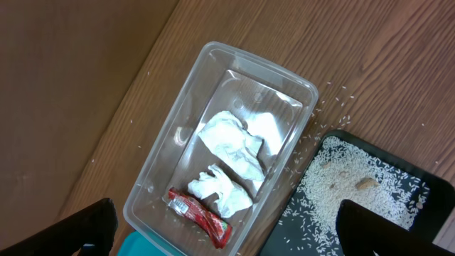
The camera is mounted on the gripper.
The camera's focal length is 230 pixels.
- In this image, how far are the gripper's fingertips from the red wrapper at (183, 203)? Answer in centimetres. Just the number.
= 35.3
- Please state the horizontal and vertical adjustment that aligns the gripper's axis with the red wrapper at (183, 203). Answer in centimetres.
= left: 7.8, down: 23.2
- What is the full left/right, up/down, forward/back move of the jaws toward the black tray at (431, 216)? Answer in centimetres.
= right: 29.6, down: 18.3, forward: 17.7
